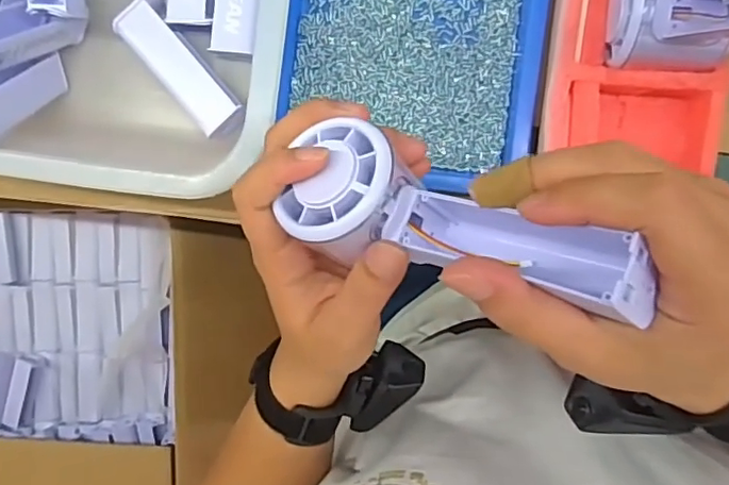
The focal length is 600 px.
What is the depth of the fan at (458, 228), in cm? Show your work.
Endpoints: (289, 146), (657, 298)
Actual size ≈ 15.8 cm
Size in the image = √((657 − 289)² + (298 − 146)²) = 398 px
Distance from the camera = focal length × actual size ÷ size in the image = 600 × 15.8 ÷ 398 = 23.8 cm
